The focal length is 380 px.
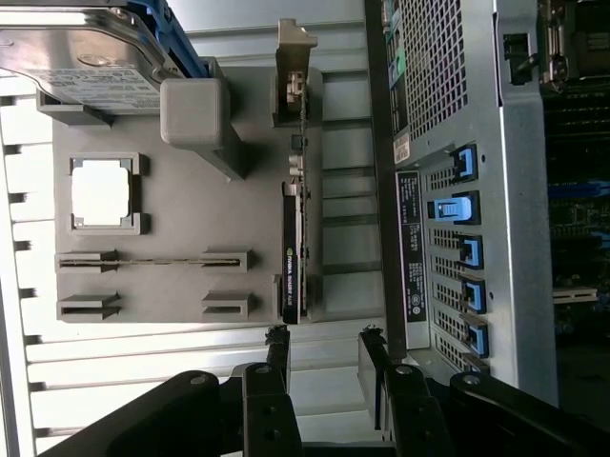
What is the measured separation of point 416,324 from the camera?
29.9cm

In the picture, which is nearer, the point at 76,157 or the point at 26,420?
the point at 76,157

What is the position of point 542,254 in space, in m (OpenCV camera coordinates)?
(0.093, 0.008, 0.145)

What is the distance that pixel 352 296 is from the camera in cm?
31.5

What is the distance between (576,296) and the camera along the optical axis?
0.286 meters

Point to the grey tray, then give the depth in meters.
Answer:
(182, 204), 0.305 meters

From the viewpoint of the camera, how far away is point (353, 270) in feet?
1.033

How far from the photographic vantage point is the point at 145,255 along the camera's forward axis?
30.5cm

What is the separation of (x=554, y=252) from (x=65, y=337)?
410 millimetres

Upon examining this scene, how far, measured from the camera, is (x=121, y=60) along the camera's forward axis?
0.194m

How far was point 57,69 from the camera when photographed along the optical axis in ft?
0.674

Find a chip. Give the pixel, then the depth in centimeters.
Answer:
(103, 193), 28.8 centimeters

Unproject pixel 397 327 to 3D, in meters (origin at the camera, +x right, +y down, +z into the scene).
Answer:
(0.075, 0.075, 0.301)

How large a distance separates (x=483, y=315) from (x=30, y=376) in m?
0.357

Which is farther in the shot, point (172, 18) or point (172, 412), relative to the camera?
point (172, 18)

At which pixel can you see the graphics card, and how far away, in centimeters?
[294, 268], 23.5 centimeters

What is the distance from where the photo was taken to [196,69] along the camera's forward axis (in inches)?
9.39

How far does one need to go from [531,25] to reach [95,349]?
0.363 m

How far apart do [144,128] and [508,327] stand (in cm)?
28.9

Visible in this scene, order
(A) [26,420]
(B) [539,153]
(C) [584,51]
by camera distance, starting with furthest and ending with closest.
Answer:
(A) [26,420], (C) [584,51], (B) [539,153]
